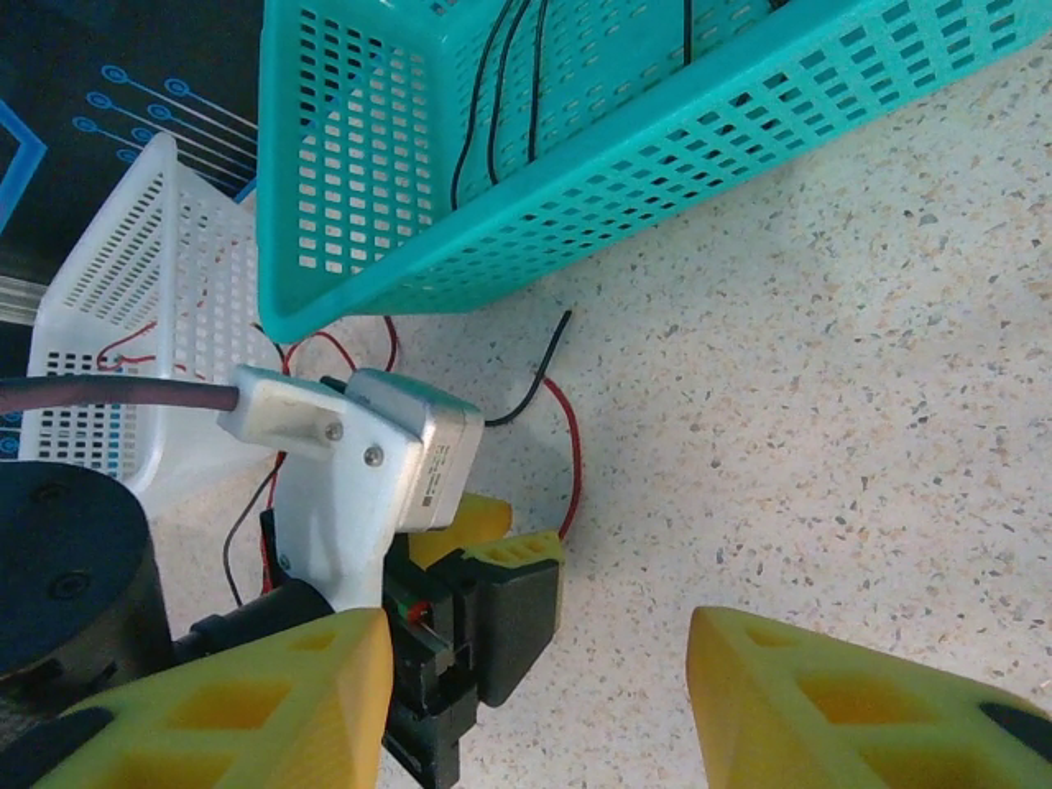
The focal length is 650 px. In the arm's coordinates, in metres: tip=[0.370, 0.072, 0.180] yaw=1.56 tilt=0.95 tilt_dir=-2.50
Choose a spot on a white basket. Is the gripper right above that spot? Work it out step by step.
White basket: pixel (161, 258)
Where the gripper would land: (861, 590)
Error right in the picture ≈ -0.361 m
Error up in the picture ≈ 0.202 m
Picture right, in the arm's axes = (cos(yaw), sin(yaw)) = (cos(1.56), sin(1.56)) = (0.011, 1.000)
Picture up, in the arm's axes = (-sin(yaw), cos(yaw)) = (-1.000, 0.011)
Move = error right · picture right + error up · picture up = -0.361 · (0.011, 1.000) + 0.202 · (-1.000, 0.011) = (-0.206, -0.359) m
Target = tip + move = (0.370, 0.072) + (-0.206, -0.359) = (0.164, -0.287) m
Length of the move = √((-0.206)² + (-0.359)²) = 0.414 m
Lined up (within 0.02 m)? 0.414 ≥ 0.02, so no
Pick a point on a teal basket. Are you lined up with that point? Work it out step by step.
Teal basket: pixel (645, 135)
Where the gripper would land: (861, 590)
Error right in the picture ≈ -0.011 m
Error up in the picture ≈ 0.123 m
Picture right, in the arm's axes = (cos(yaw), sin(yaw)) = (cos(1.56), sin(1.56)) = (0.011, 1.000)
Picture up, in the arm's axes = (-sin(yaw), cos(yaw)) = (-1.000, 0.011)
Move = error right · picture right + error up · picture up = -0.011 · (0.011, 1.000) + 0.123 · (-1.000, 0.011) = (-0.123, -0.010) m
Target = tip + move = (0.370, 0.072) + (-0.123, -0.010) = (0.247, 0.062) m
Length of the move = √((-0.123)² + (-0.010)²) = 0.123 m
Lined up (within 0.02 m)? 0.123 ≥ 0.02, so no
